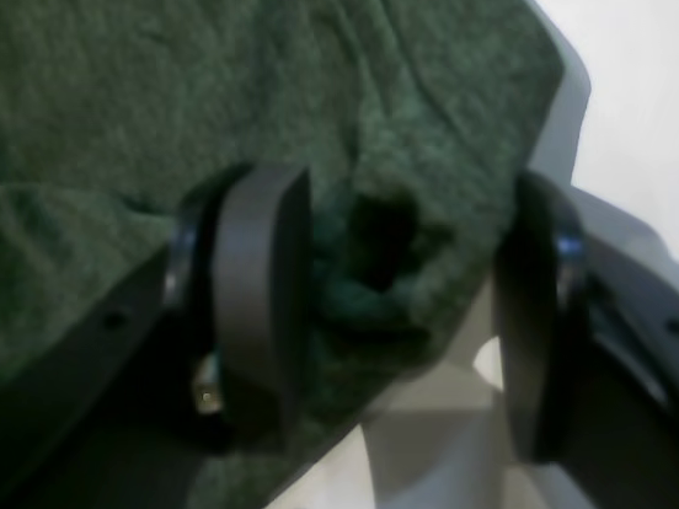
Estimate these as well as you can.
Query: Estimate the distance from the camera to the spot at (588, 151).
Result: 10.6 centimetres
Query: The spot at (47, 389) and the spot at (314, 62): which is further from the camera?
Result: The spot at (314, 62)
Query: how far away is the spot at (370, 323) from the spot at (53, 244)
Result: 7.1 centimetres
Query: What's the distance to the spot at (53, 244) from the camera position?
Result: 13.8 centimetres
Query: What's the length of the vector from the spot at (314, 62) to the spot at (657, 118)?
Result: 5.6 centimetres
